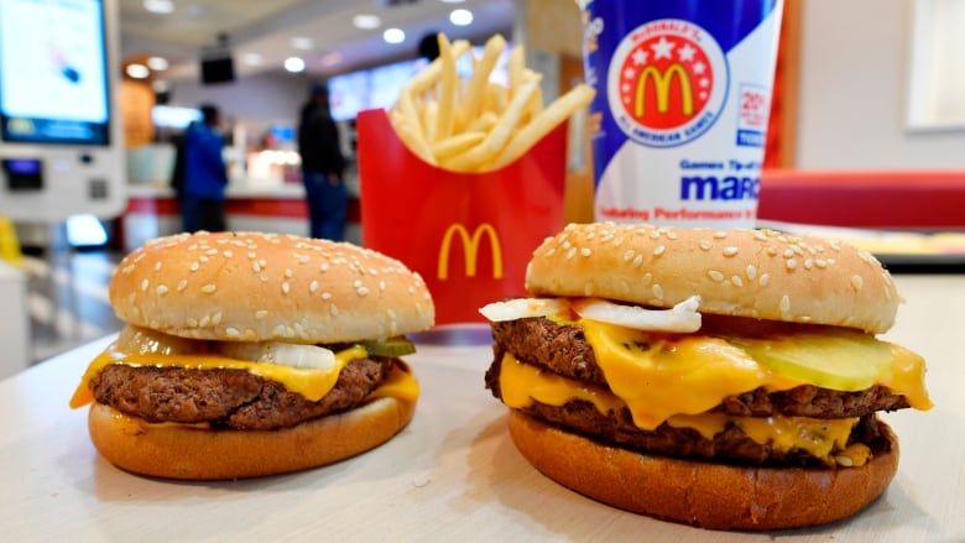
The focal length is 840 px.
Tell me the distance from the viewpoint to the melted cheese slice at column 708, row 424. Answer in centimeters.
Approximately 22.8 centimeters

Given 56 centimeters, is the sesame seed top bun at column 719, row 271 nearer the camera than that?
Yes

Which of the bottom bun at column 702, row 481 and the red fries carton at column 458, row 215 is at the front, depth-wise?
The bottom bun

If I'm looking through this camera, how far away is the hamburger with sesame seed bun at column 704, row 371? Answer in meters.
Approximately 0.222 meters

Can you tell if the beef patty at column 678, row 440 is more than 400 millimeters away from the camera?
No

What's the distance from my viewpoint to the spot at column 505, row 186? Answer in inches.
Approximately 15.6 inches

